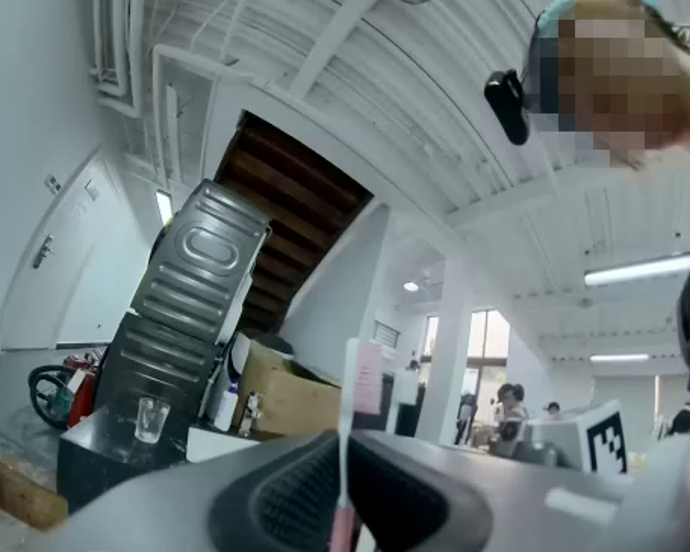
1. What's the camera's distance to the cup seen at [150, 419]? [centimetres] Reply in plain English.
The range from the camera to the cup seen at [150, 419] is 38.8 centimetres.
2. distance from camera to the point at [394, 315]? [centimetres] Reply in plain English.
The estimated depth of the point at [394, 315] from the camera is 341.0 centimetres.
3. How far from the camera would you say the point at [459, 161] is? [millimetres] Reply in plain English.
The camera is separated from the point at [459, 161] by 1657 millimetres.
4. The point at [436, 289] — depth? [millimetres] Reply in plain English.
The distance between the lens and the point at [436, 289] is 3126 millimetres.
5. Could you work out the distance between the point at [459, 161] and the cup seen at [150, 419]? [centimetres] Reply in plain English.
The distance separating the point at [459, 161] and the cup seen at [150, 419] is roughly 226.0 centimetres.
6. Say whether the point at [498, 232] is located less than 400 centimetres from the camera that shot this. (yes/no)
yes
